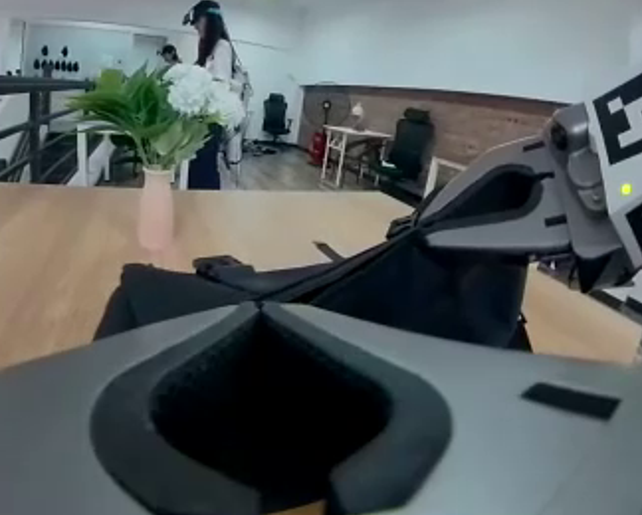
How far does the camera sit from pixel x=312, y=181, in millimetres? 3910
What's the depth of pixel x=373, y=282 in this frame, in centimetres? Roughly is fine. 20
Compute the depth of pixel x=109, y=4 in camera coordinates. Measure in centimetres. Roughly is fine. 300
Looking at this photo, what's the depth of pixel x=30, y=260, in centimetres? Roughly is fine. 30
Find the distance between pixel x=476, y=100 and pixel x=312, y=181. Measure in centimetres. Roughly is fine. 221
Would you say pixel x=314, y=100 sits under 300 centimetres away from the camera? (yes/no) no
